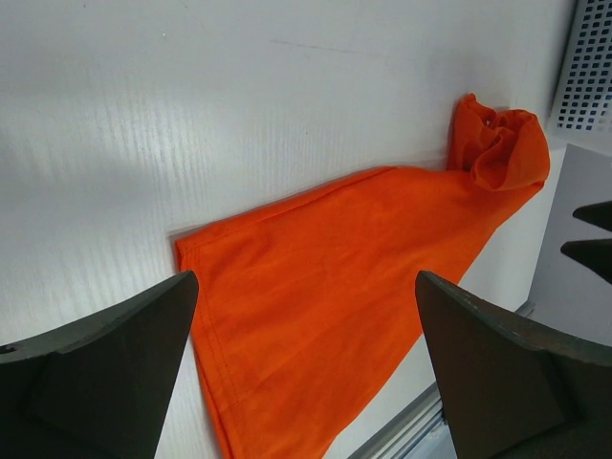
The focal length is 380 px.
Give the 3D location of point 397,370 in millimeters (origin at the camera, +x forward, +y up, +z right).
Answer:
(474, -171, 113)

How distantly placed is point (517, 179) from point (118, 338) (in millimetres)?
427

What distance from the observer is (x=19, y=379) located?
2.33 inches

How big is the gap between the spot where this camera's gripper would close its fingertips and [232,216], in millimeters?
110

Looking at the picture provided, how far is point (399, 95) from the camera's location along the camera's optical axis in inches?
12.73

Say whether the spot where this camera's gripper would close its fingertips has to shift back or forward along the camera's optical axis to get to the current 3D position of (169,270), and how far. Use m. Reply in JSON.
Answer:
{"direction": "forward", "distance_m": 0.076}

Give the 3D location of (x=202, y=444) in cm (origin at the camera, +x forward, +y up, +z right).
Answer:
(28.4, -15.9, -8.1)

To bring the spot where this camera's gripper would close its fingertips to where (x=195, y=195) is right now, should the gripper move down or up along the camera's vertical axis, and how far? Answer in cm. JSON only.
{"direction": "up", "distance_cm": 4.1}

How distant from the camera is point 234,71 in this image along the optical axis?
217mm

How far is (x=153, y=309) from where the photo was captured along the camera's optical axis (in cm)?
10.9

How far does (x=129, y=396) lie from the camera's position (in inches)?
3.74

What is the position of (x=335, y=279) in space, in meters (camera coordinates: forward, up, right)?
(0.327, -0.038, 0.024)

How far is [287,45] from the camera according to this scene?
236 millimetres

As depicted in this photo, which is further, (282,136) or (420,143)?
(420,143)

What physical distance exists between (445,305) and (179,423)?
8.90 inches

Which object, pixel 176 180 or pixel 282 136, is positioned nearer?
pixel 176 180

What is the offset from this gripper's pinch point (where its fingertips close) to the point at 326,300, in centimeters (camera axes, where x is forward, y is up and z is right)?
(17.8, -4.0, 1.8)

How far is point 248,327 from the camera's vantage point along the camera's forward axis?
275 millimetres

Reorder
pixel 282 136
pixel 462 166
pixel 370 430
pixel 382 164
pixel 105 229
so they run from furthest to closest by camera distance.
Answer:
pixel 370 430, pixel 462 166, pixel 382 164, pixel 282 136, pixel 105 229

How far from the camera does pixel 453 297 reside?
11.1cm

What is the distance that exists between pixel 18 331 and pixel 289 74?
0.208 meters

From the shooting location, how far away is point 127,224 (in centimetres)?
20.1

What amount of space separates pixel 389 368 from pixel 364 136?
0.251 meters

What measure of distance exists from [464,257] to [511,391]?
400mm

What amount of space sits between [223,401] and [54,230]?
16.8cm

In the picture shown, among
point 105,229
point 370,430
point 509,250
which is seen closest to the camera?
point 105,229

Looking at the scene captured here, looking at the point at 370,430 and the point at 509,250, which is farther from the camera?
the point at 509,250
